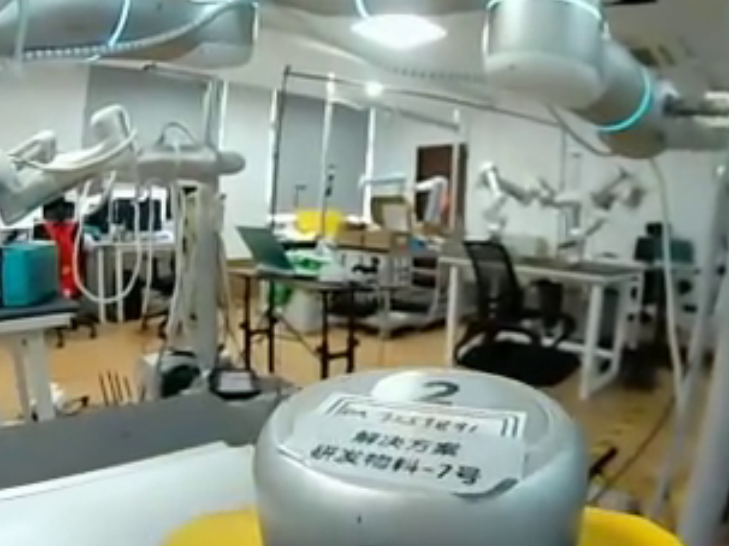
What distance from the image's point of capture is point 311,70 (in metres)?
4.617

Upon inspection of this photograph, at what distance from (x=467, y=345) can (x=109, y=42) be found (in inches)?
79.00

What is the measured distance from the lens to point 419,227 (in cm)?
471.1

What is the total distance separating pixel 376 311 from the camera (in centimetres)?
432.3

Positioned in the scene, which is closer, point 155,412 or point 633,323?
point 155,412

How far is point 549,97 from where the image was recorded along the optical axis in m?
0.515

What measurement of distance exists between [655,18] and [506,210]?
6.469 feet

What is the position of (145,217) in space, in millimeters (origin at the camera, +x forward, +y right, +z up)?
(4252, -1967, 500)

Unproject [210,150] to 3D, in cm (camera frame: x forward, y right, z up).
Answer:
(184.2, -59.2, 46.4)

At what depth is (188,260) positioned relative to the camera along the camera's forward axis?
6.833ft

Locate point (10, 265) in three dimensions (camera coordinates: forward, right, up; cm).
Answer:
(111.3, -94.3, 2.9)

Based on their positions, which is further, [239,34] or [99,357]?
[99,357]

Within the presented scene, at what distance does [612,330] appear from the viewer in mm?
3166

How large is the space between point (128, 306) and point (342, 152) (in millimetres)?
2522

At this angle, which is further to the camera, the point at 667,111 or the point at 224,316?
the point at 224,316

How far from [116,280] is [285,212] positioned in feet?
5.507

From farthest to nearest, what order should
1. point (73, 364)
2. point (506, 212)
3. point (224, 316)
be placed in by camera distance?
point (506, 212) > point (73, 364) > point (224, 316)

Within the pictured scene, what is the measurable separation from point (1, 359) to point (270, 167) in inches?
116.57

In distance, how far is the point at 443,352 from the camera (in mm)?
3777

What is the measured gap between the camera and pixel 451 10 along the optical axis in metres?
0.511

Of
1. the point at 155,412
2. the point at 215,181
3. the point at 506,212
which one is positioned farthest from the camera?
the point at 506,212

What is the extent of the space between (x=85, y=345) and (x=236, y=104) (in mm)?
2560

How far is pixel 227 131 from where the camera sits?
4.516m
